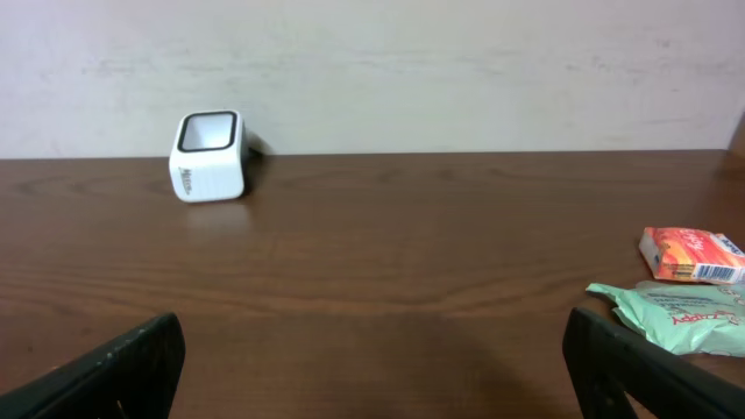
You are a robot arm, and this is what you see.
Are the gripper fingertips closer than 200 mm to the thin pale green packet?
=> nope
